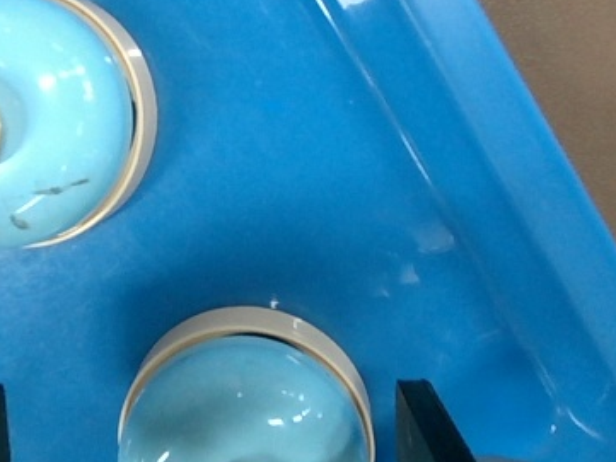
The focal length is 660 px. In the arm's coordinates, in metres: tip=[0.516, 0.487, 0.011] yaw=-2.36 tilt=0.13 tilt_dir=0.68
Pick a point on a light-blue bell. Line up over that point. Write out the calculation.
Light-blue bell: at (249, 442)
Spot straight below the gripper: (200, 394)
Gap right in the image ≈ 0.014 m
Gap up in the image ≈ -0.001 m
Image right, in the arm's axes = (cos(yaw), sin(yaw)) = (cos(-2.36), sin(-2.36)) = (-0.710, -0.704)
Image up, in the arm's axes = (-sin(yaw), cos(yaw)) = (0.704, -0.710)
Move = gap right × image right + gap up × image up = 0.014 × (-0.710, -0.704) + (-0.001) × (0.704, -0.710) = (-0.011, -0.009) m
Goal = tip + move = (0.516, 0.487) + (-0.011, -0.009) = (0.505, 0.478) m
Length of the move = √((-0.011)² + (-0.009)²) = 0.014 m
Lined up before moving (within 0.02 m)? 0.014 < 0.02, so yes
